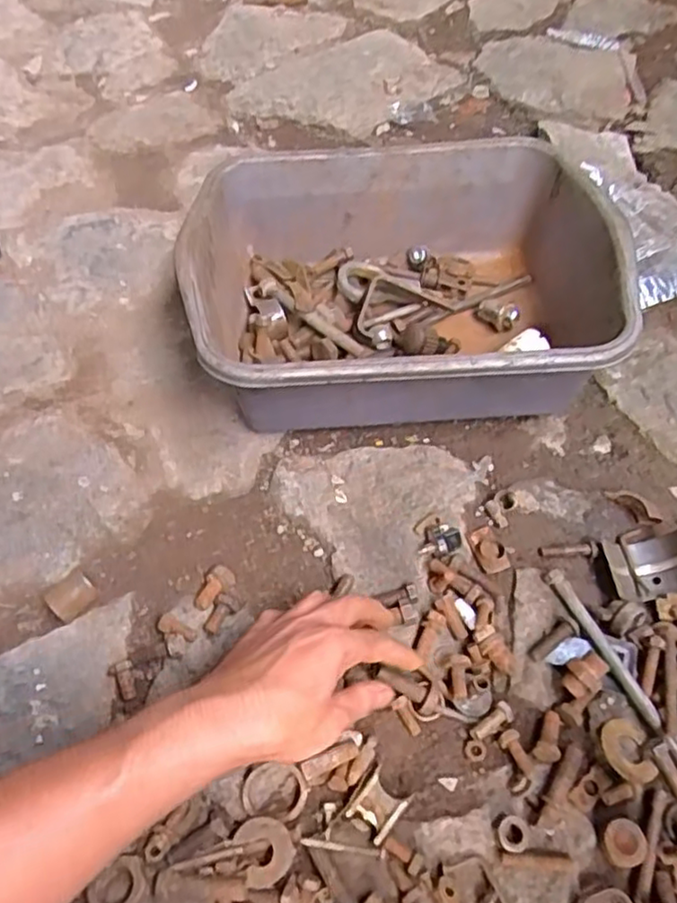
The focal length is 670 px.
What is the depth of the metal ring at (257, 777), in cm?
42.6
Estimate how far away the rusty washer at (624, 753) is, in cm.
43.5
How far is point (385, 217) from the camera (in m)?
0.521
